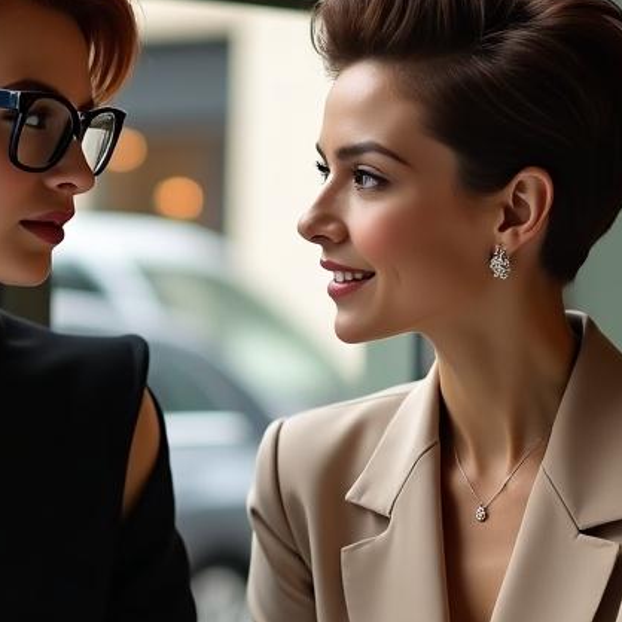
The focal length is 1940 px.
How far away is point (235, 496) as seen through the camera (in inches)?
213

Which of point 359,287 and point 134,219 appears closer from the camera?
point 359,287

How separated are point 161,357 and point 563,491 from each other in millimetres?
3867

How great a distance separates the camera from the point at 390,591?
1.86m

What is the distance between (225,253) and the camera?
26.5 ft

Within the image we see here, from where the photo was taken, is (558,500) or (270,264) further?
(270,264)

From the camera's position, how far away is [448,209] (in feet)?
6.19

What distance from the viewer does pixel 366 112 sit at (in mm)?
1901

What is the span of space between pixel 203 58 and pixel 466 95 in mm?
3492

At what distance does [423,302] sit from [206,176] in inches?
259

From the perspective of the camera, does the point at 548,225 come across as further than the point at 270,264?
No

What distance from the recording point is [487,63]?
6.16 feet

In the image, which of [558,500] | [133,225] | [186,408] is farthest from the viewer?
[133,225]

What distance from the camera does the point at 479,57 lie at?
1882mm

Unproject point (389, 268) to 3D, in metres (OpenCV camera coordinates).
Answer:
(0.07, -0.04, 1.87)

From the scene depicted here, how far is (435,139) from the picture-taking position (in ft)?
6.19

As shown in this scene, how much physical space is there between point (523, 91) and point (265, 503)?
1.57ft

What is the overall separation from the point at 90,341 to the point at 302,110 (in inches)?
51.8

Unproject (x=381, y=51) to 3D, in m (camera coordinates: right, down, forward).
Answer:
(0.07, -0.25, 1.92)

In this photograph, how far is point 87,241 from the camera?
5932mm

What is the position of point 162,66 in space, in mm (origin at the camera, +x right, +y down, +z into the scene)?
(-343, -565, 4490)

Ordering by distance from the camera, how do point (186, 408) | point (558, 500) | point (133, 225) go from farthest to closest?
point (133, 225) → point (186, 408) → point (558, 500)

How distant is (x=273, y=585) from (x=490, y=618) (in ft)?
0.73
